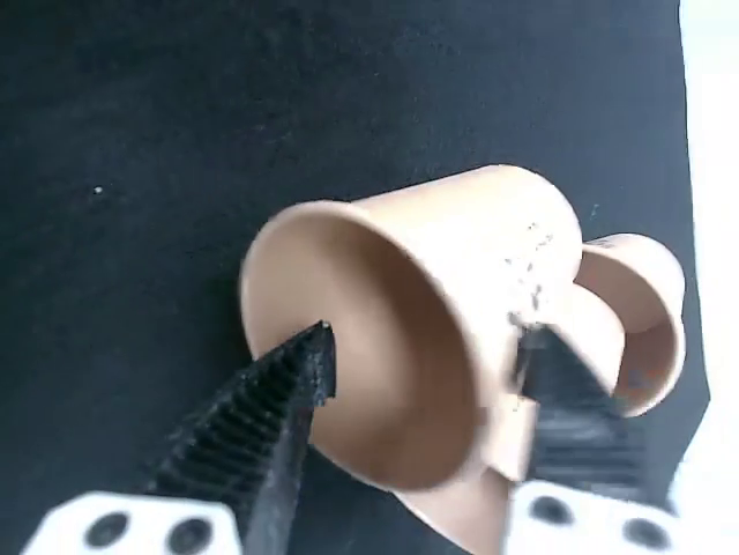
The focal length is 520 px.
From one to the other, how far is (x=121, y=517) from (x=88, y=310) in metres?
0.07

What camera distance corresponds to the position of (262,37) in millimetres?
151

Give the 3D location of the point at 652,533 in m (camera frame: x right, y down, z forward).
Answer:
(0.040, 0.036, 0.072)

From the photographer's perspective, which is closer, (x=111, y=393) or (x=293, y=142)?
(x=111, y=393)

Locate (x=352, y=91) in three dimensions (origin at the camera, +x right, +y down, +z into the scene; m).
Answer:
(-0.004, -0.061, 0.179)

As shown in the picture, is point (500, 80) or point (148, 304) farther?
point (500, 80)

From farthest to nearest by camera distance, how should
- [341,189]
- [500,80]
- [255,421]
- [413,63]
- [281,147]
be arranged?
[500,80], [413,63], [341,189], [281,147], [255,421]

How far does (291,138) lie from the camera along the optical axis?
6.41 inches

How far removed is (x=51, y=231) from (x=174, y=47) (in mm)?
54

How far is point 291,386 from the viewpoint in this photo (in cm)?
10.8

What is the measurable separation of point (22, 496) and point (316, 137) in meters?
0.12

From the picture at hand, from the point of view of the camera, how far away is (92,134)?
0.12 m

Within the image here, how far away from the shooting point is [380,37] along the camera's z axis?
0.19 m

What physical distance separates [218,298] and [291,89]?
0.07 meters

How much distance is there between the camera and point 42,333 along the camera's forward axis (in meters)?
0.12

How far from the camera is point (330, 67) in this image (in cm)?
17.1

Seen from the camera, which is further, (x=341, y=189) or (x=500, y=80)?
(x=500, y=80)

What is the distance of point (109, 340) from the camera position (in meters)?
0.13

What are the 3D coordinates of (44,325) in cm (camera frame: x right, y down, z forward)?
(-7.3, 1.3, 12.0)

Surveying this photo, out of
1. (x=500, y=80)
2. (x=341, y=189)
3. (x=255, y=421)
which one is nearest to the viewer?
(x=255, y=421)

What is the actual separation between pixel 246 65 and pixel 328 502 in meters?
0.16

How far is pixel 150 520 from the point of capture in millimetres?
75

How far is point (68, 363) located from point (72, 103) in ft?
0.20
